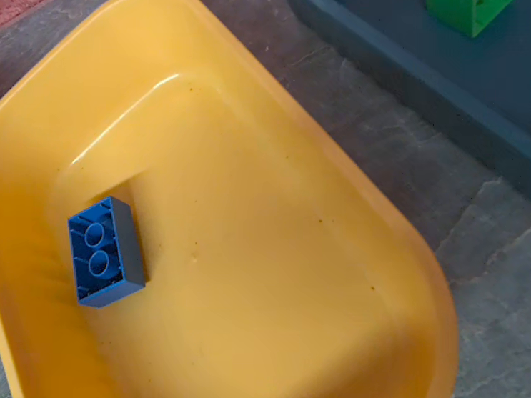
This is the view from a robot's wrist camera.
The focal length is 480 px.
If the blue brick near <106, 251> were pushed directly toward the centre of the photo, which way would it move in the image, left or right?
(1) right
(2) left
1
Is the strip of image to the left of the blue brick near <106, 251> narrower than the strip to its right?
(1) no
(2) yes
2
